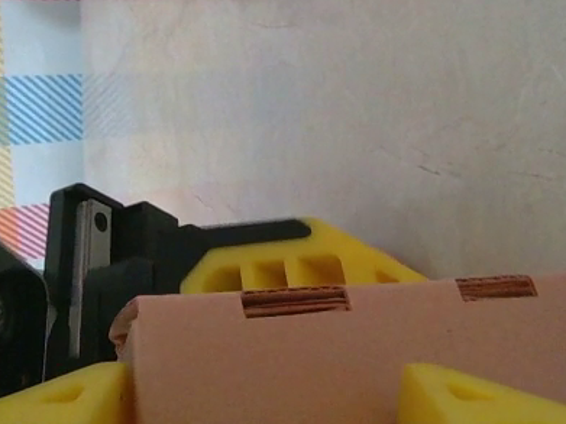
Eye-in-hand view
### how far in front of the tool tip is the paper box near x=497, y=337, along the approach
1.8 centimetres more.

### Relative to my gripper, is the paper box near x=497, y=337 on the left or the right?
Looks like right.

